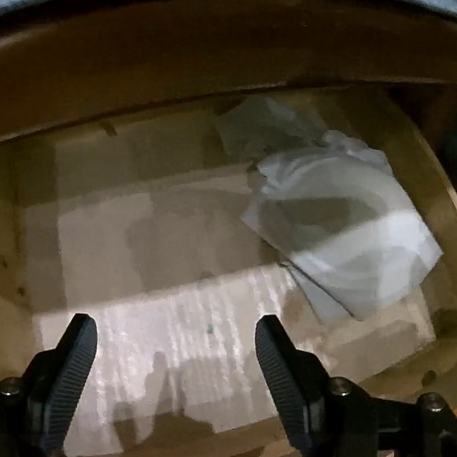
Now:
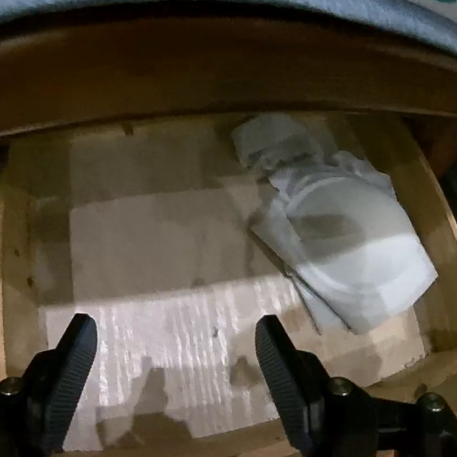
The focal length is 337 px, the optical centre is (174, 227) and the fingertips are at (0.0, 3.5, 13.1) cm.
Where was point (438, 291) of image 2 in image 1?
[444, 269]
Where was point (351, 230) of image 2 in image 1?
[346, 212]
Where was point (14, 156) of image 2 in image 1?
out of view
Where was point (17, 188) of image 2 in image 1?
[1, 199]
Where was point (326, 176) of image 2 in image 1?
[317, 158]
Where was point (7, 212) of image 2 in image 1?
out of view
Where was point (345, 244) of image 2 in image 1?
[340, 228]
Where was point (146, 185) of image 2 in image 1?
[132, 184]
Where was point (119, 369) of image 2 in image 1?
[115, 372]
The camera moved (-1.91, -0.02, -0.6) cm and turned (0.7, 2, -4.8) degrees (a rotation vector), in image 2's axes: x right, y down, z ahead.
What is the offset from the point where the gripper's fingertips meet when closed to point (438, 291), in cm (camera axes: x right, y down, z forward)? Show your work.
In image 1: (444, 269)
Lens distortion: too large to triangulate
Depth by eye ~ 23.5 cm
Right of the camera ~ 24.3 cm
Down from the camera ~ 5.9 cm
Offset = (right, down, depth) - fingertips = (24.3, 5.9, 23.5) - (0.0, 3.5, 13.1) = (24.3, 2.4, 10.4) cm
Would closing now pinch that exact spot? no
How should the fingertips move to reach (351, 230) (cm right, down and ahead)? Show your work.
In image 1: (346, 212)
Lens distortion: too large to triangulate
Depth by eye ~ 25.3 cm
Right of the camera ~ 14.7 cm
Down from the camera ~ 0.2 cm
Offset = (right, down, depth) - fingertips = (14.7, 0.2, 25.3) - (0.0, 3.5, 13.1) = (14.7, -3.3, 12.2) cm
Would closing now pinch that exact spot? no
